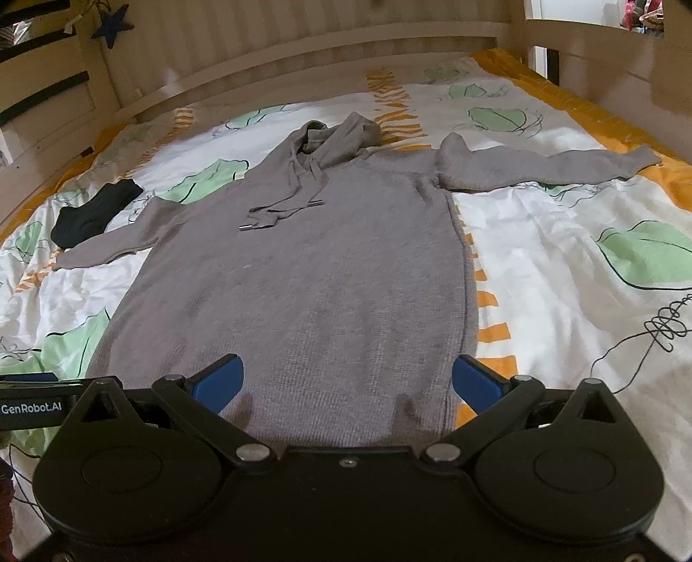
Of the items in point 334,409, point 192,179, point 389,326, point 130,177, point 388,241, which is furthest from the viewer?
point 130,177

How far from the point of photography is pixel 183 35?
3.087ft

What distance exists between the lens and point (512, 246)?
0.277 m

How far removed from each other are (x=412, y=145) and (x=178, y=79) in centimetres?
123.6

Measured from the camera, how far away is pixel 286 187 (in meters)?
0.465

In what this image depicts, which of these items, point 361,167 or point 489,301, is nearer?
point 489,301

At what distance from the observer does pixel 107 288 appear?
0.389m

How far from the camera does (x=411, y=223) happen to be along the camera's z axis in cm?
32.8

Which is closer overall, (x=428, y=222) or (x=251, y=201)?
(x=428, y=222)

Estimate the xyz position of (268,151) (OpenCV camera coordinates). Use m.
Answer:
(-0.178, -0.294, 0.653)

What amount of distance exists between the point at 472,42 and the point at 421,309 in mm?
1257

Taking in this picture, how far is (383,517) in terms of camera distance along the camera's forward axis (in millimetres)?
41

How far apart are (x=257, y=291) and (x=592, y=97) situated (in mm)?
954

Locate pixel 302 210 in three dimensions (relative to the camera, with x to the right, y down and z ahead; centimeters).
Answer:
(-6.0, -9.5, 40.2)

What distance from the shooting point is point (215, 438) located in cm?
5.9

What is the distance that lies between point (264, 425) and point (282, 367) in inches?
1.86

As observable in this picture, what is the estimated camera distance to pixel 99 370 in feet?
0.825

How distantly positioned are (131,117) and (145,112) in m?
0.085

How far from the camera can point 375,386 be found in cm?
20.8

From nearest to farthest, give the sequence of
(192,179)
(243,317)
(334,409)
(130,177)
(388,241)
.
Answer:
(334,409), (243,317), (388,241), (192,179), (130,177)

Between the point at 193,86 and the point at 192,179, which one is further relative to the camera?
the point at 193,86

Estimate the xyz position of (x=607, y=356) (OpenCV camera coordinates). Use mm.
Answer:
(168, 47, 155)

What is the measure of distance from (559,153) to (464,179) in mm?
217
